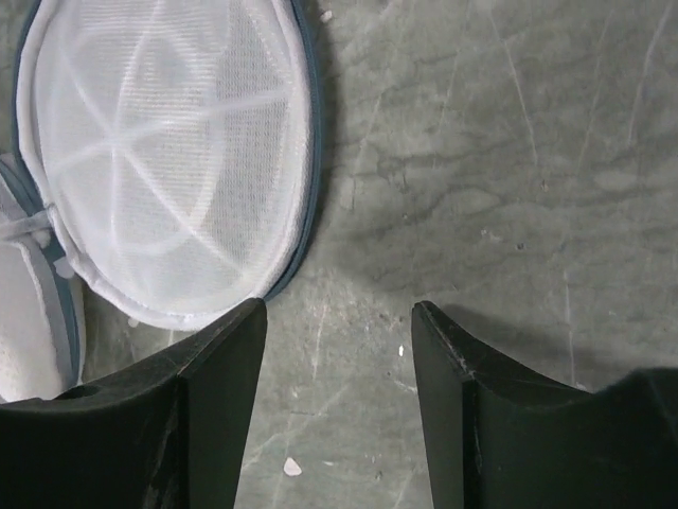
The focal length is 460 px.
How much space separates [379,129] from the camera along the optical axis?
149mm

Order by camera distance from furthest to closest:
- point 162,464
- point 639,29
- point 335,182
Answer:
1. point 335,182
2. point 639,29
3. point 162,464

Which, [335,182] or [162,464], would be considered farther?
[335,182]

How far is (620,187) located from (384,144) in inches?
2.75

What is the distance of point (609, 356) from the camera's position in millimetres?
131

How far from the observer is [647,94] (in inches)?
4.43

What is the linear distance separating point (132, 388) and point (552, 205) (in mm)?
115

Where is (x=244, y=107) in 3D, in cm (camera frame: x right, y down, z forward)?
(-3.3, -5.1, 16.0)

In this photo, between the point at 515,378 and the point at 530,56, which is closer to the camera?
the point at 515,378

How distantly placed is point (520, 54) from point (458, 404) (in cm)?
9.8

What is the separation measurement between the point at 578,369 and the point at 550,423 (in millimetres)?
109

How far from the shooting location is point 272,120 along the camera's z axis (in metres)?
0.158

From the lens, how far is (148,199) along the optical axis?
0.597 feet

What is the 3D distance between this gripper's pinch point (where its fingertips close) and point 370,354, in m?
0.031

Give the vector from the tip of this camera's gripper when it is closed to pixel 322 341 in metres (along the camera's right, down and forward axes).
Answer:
(-0.006, 0.016, 0.031)

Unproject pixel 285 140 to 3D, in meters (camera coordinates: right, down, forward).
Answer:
(-0.018, -0.039, 0.158)

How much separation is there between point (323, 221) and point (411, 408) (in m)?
0.076

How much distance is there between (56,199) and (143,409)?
0.184m

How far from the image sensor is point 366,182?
15.6 cm

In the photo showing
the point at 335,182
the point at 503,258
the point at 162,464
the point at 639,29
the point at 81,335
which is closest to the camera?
the point at 162,464

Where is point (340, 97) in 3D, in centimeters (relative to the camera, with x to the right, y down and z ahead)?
(0.1, -5.2, 15.3)

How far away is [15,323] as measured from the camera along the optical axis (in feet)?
0.689

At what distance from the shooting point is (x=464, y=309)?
0.149 m

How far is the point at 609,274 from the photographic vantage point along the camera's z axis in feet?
0.414

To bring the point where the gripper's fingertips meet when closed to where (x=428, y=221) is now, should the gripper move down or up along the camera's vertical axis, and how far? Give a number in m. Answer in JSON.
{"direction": "up", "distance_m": 0.029}

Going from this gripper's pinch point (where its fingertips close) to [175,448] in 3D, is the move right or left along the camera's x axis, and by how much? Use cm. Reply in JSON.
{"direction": "left", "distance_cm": 2.7}

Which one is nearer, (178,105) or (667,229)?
(667,229)
